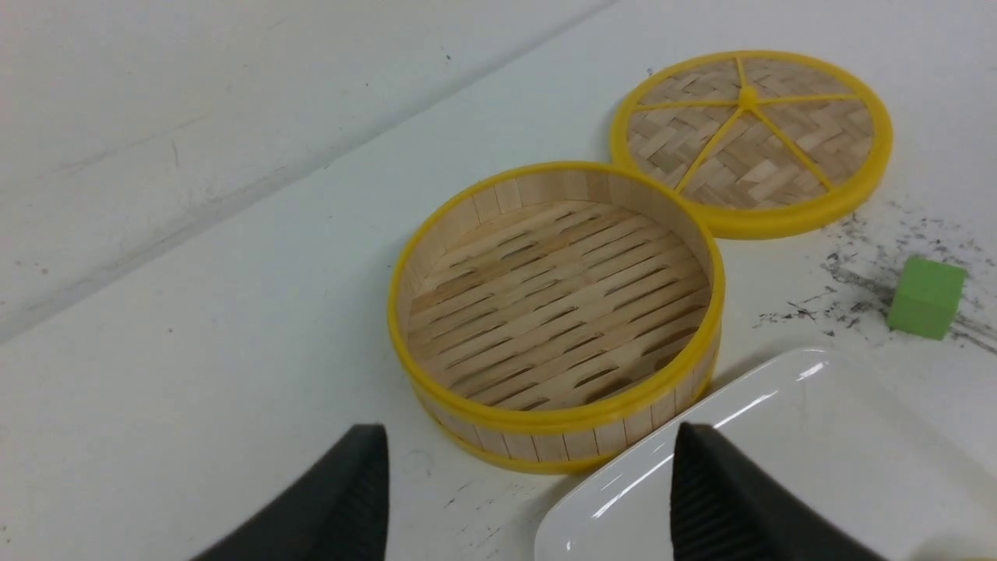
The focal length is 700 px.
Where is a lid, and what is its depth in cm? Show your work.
Location: (752, 127)
Edges: (611, 144), (891, 144)
Apparent size = 891 - 611 = 280 px
Real size ≈ 21.8 cm
Depth = focal length * real size / apparent size = 700 * 21.8 / 280 = 54.5 cm
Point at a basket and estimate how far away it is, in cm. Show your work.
Location: (555, 305)
Edges: (420, 400), (696, 220)
Apparent size = sqrt((696 - 420)^2 + (400 - 220)^2) = 330 px
Real size ≈ 22.5 cm
Depth = focal length * real size / apparent size = 700 * 22.5 / 330 = 47.7 cm
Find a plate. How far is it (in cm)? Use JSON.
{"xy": [812, 418], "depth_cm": 43.6}
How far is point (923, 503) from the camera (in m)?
0.40
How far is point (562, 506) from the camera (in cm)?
41.1
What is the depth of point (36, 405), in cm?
56.1
